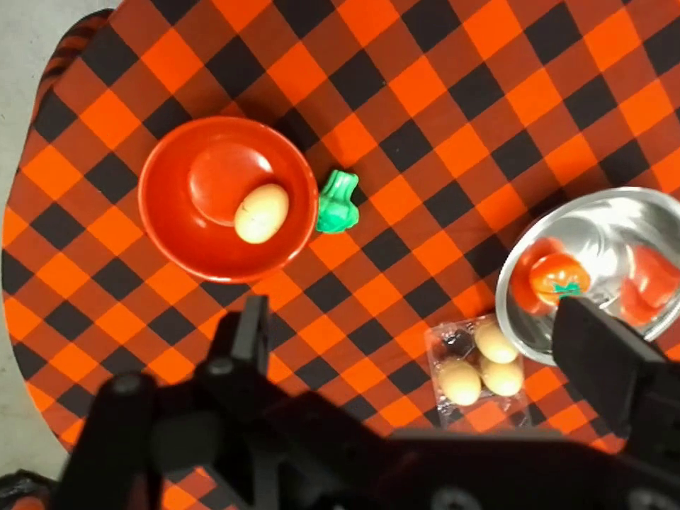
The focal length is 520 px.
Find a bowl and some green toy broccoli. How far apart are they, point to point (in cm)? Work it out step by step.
Bowl: pixel (168, 205), depth ≈ 50.9 cm
Green toy broccoli: pixel (338, 205), depth ≈ 48.7 cm
Gap across the image ≈ 16.5 cm
Depth gap = 50.9 − 48.7 = 2.2 cm
Total distance = √(gap across the image² + depth gap²) = √(16.5² + 2.2²) = 16.6 cm
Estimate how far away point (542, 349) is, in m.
0.507
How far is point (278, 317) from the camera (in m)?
0.595
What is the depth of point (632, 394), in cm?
12.4
